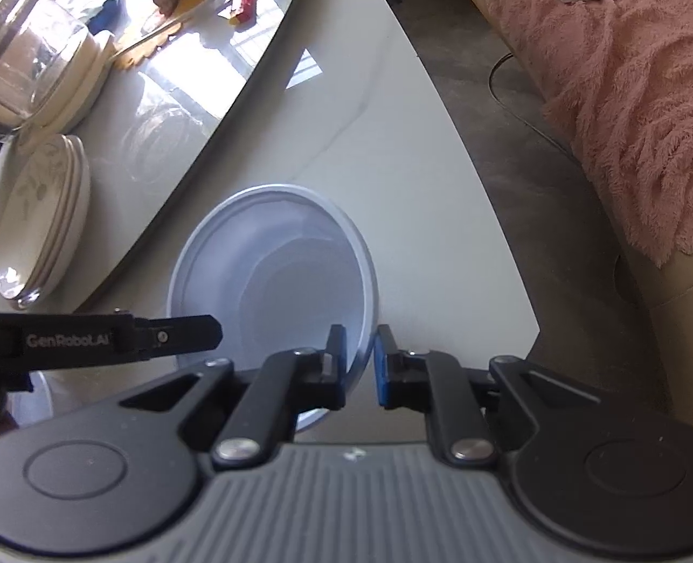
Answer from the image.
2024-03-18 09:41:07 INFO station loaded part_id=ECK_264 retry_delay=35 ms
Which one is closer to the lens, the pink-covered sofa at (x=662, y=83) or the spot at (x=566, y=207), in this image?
The nearer to the camera, of the pink-covered sofa at (x=662, y=83) and the spot at (x=566, y=207), is the pink-covered sofa at (x=662, y=83).
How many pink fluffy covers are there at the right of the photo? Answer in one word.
One
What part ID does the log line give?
The part ID in the log line is ECK_264.
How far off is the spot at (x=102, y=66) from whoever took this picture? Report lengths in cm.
Measured from the camera, the spot at (x=102, y=66) is 39.4 cm away.
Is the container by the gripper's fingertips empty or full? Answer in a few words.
It looks empty.
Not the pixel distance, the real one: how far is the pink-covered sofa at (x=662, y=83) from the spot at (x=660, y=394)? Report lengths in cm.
The distance separating the pink-covered sofa at (x=662, y=83) and the spot at (x=660, y=394) is roughly 67.2 cm.
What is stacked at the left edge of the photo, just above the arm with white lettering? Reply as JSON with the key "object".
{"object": "plates or shallow bowls"}
